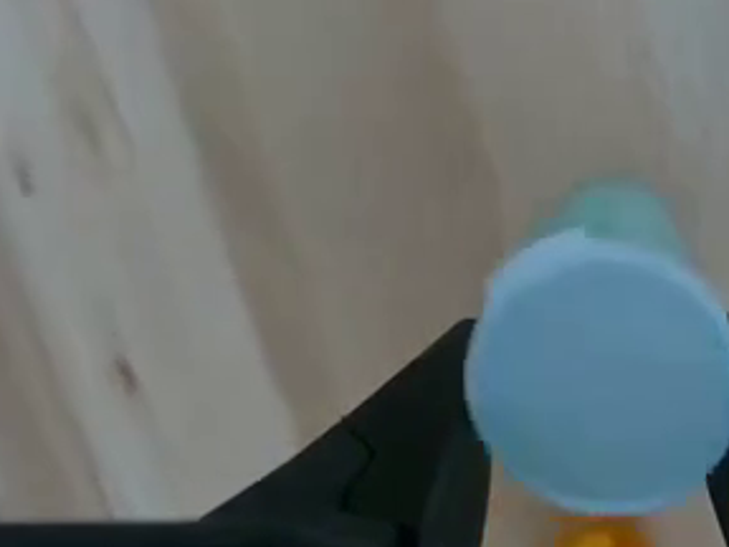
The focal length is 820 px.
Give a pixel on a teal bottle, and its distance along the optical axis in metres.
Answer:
[606,360], 0.076 metres

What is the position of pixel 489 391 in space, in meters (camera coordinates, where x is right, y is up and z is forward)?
(0.012, -0.011, 0.079)

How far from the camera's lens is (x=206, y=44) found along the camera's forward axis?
0.438 ft

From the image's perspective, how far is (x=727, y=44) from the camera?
122 mm

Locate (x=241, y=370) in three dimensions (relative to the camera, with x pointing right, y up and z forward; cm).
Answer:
(-4.1, -3.3, 30.3)

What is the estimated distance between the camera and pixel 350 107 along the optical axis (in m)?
0.13

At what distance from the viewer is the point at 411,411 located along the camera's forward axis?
0.08 m

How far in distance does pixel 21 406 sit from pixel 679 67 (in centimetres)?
26.6

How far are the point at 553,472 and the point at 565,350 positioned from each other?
0.01 meters

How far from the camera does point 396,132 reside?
0.13 m

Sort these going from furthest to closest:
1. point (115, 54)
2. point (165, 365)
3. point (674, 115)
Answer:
1. point (165, 365)
2. point (115, 54)
3. point (674, 115)

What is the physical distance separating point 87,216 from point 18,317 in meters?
0.04

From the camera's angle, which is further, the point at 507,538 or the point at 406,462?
the point at 507,538

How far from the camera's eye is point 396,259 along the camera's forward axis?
137 mm

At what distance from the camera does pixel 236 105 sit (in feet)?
0.44

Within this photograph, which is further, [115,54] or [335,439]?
[115,54]

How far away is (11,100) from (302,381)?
0.20 m

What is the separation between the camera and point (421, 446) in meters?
0.07
